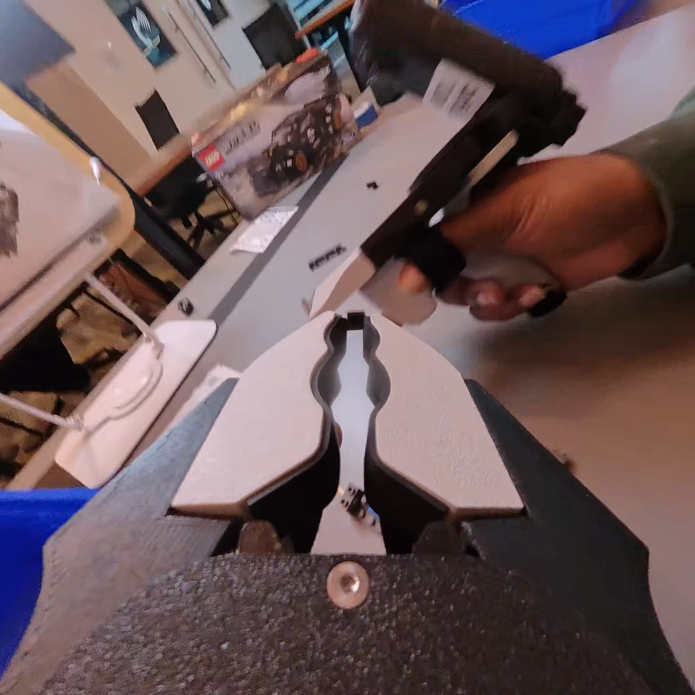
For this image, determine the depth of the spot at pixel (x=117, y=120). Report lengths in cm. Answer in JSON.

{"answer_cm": 395.6}

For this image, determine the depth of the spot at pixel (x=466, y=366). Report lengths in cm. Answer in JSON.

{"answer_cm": 24.3}

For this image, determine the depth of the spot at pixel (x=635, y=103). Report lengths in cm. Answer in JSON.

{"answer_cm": 32.3}

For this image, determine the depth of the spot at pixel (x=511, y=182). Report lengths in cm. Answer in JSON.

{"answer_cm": 16.8}

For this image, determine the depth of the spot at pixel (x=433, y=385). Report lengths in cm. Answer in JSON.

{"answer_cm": 9.2}

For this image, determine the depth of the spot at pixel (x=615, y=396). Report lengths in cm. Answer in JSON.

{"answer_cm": 18.6}

